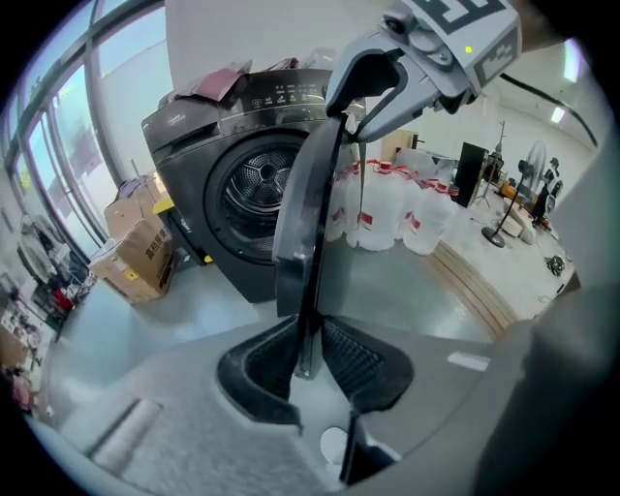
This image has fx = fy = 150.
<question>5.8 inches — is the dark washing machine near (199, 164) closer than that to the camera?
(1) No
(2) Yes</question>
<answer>(1) No</answer>
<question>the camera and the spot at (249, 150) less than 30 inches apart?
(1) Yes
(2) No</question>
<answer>(1) Yes</answer>
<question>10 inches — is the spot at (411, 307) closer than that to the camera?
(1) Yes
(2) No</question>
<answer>(2) No</answer>
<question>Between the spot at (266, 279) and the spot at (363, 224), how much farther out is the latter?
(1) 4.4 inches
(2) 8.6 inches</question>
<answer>(2) 8.6 inches</answer>
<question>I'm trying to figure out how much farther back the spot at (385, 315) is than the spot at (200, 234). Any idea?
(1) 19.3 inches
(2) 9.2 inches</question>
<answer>(2) 9.2 inches</answer>
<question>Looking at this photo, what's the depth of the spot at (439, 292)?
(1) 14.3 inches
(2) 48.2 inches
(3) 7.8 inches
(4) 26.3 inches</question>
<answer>(4) 26.3 inches</answer>
